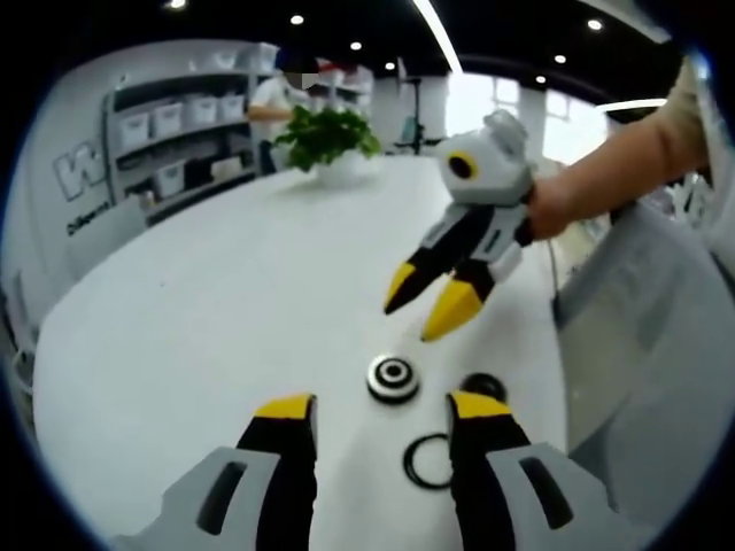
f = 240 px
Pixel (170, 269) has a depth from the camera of 360 mm.
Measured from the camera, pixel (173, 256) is 408 mm away.
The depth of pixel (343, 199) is 652 mm.
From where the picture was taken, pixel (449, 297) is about 164 mm away.
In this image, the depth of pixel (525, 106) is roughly 3146 mm.
